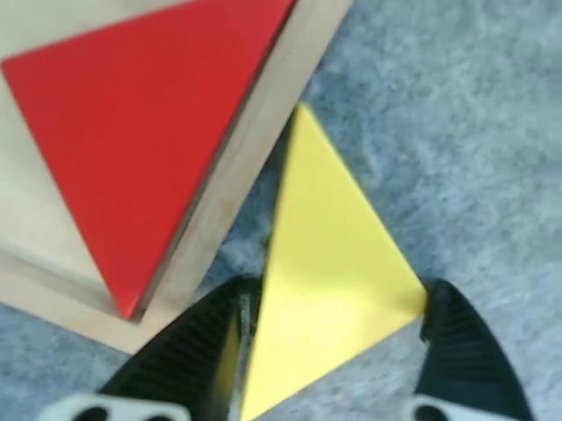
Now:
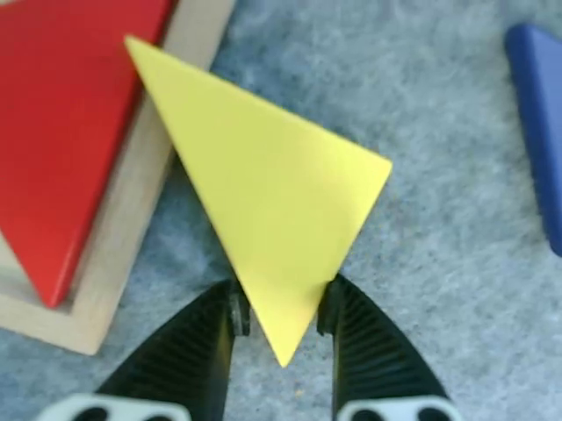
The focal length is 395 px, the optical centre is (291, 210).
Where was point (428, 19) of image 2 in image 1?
[508, 28]
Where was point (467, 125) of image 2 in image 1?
[537, 141]
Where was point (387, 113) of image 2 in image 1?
[455, 125]
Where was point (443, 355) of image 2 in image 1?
hidden
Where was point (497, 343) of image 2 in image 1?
[541, 359]
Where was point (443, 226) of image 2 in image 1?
[499, 242]
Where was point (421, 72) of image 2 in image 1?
[495, 83]
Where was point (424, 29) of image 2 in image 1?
[503, 38]
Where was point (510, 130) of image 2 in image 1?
out of view
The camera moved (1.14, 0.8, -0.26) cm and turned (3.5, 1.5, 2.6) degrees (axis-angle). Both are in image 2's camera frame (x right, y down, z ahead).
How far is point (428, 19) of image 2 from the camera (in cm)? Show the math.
Same point in image 1: (508, 28)
Lens distortion: small
Corrected for the turn = (508, 28) rotated by (-3.5, -1.5, -2.6) degrees = (482, 50)
Parallax in x = 482 - 428 = 54 px
Pixels from centre = 482 - 291 = 191 px
Depth = (focal length · move right - pixels from centre · move ahead) / parallax = (395 · 1.14 - 191 · (-0.26)) / 54 = (450.3 - (-49.66)) / 54 = 499.96 / 54 = 9.3 cm
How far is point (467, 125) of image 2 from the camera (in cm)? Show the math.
Same point in image 1: (537, 141)
Lens distortion: small
Corrected for the turn = (537, 141) rotated by (-3.5, -1.5, -2.6) degrees = (518, 156)
Parallax in x = 518 - 467 = 51 px
Pixels from centre = 518 - 291 = 227 px
Depth = (focal length · move right - pixels from centre · move ahead) / parallax = (395 · 1.14 - 227 · (-0.26)) / 51 = (450.3 - (-59.02)) / 51 = 509.32 / 51 = 10.0 cm
